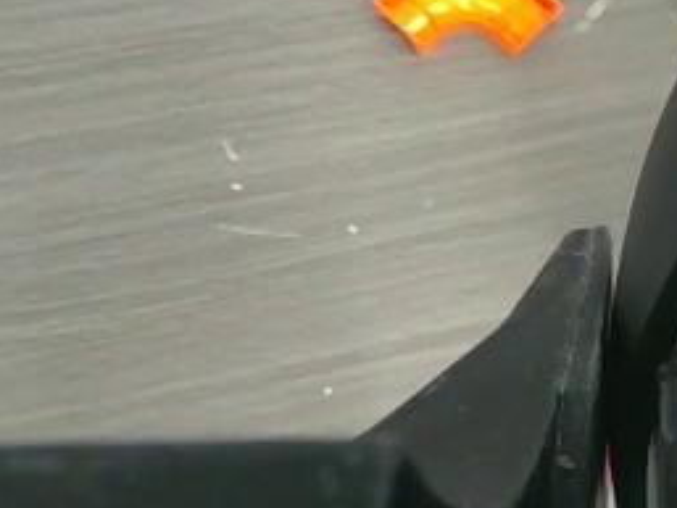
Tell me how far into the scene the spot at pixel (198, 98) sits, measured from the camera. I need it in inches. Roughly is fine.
Its depth is about 22 inches.
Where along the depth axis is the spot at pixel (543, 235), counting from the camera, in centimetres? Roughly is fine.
54 centimetres or so.
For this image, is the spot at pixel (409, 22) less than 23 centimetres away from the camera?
nope
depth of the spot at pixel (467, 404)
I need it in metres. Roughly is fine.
Looks like 0.09 metres.
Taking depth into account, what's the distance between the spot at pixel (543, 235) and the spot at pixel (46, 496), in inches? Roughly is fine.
I get 20 inches.
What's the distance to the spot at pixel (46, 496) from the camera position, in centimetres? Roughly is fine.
The camera is 4 centimetres from the spot at pixel (46, 496).
